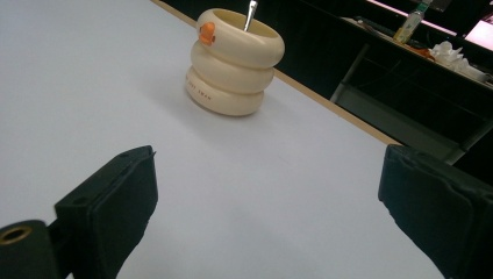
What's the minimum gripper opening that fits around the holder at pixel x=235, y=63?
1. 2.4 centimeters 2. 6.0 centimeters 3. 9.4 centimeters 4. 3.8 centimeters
3. 9.4 centimeters
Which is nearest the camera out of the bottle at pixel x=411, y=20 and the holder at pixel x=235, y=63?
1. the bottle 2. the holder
2. the holder
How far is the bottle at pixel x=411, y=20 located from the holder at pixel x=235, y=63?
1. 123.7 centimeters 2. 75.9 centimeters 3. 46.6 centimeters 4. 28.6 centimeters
1. 123.7 centimeters
